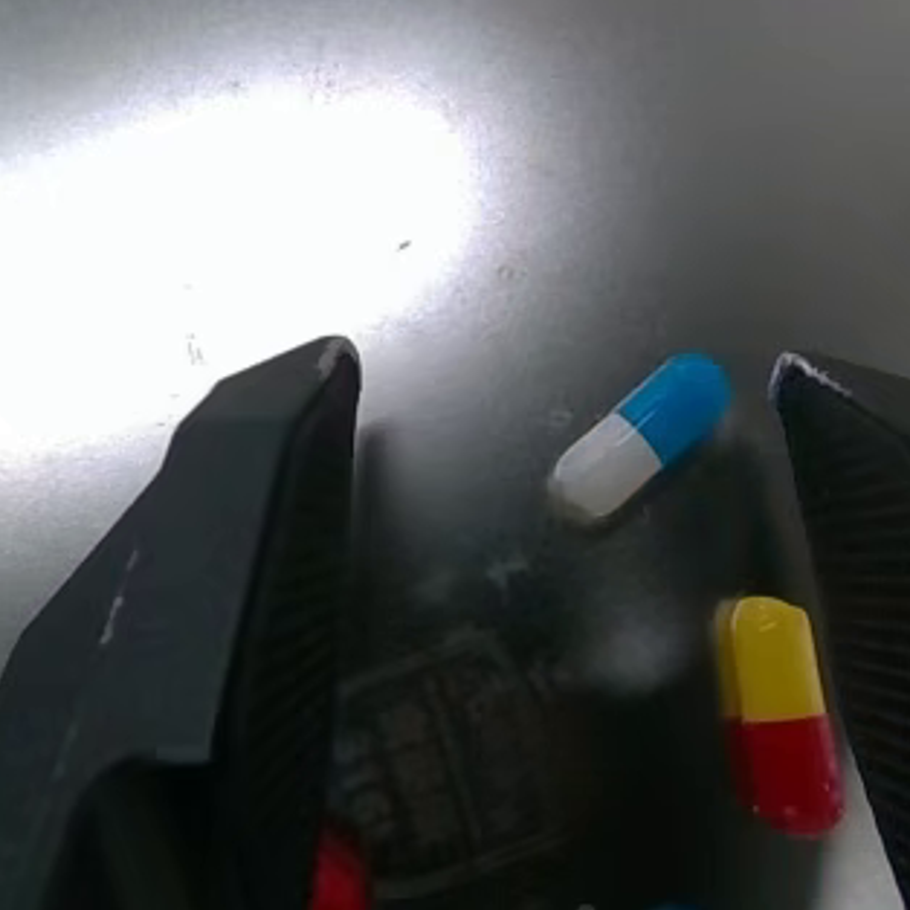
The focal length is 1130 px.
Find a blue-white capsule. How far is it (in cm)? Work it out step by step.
Pixel: (644, 439)
Edges: (568, 506), (724, 368)
Span in pixels = √((724 − 568)² + (506 − 368)²) = 208 px
Actual span ≈ 2.1 cm
Depth = focal length × actual span / span in pixels = 1130 × 2.1 / 208 = 11.4 cm
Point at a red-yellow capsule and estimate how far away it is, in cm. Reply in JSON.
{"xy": [781, 708], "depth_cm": 10.1}
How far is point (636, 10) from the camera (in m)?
0.13
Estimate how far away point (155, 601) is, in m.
0.07
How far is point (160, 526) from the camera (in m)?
0.07
